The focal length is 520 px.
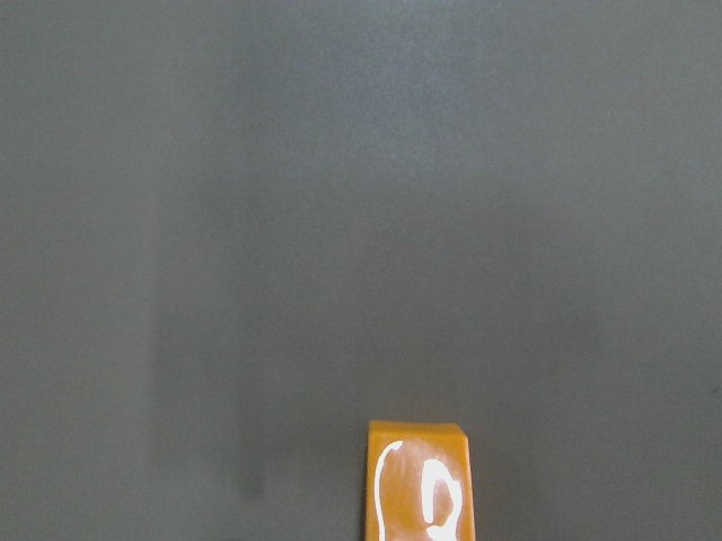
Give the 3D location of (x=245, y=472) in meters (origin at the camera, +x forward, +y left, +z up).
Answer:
(0.185, 0.042, -0.073)

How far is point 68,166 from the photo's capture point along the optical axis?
0.20m

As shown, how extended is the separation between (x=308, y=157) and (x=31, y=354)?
0.411 feet

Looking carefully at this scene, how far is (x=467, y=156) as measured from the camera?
19.5 cm

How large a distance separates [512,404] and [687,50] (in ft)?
0.49

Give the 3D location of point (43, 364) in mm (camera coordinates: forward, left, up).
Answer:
(190, 117, -35)

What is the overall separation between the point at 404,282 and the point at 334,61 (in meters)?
0.09

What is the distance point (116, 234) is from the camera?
0.639 ft

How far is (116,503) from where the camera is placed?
185 mm

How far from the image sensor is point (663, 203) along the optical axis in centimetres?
19.2

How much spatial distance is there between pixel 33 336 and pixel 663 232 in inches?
9.24

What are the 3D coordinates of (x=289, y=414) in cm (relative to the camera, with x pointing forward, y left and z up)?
(18.7, 2.6, -5.2)

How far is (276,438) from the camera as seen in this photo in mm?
186

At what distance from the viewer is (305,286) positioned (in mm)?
191

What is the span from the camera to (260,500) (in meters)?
0.18

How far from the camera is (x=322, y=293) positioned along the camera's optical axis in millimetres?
191

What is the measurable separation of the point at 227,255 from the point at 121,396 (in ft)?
0.21
